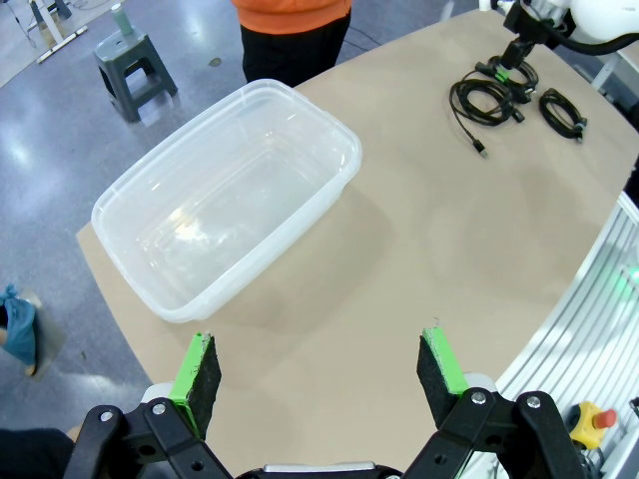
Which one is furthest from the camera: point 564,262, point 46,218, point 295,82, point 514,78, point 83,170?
point 83,170

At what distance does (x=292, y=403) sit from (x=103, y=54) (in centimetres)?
180.0

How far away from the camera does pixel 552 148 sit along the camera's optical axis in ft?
2.028

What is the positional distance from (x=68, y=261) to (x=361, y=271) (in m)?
1.553

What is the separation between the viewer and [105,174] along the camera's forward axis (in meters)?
1.622

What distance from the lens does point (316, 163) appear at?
554 mm

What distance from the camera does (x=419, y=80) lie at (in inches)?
26.24

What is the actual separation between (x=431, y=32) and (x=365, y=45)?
1.433 metres

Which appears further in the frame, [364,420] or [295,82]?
[295,82]

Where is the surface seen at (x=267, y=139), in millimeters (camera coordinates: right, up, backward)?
(-83, 175, -571)

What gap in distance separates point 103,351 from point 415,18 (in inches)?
106.86

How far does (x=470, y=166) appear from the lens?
58.8cm

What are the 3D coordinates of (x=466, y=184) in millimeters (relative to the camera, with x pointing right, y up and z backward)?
(251, 106, -573)

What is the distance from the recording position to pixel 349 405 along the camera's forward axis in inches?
17.33

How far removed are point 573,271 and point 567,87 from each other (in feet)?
1.724

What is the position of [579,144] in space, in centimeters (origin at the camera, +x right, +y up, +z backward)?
(57.7, 22.6, -63.1)

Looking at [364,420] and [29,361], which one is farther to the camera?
[29,361]

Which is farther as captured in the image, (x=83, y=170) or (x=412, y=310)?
(x=83, y=170)

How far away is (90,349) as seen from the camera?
1.281m

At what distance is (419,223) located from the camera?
0.542 meters

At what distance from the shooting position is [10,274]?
140.1cm

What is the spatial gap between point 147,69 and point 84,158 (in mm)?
629

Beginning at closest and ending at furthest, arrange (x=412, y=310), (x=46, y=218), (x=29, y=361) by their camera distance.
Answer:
(x=412, y=310)
(x=29, y=361)
(x=46, y=218)
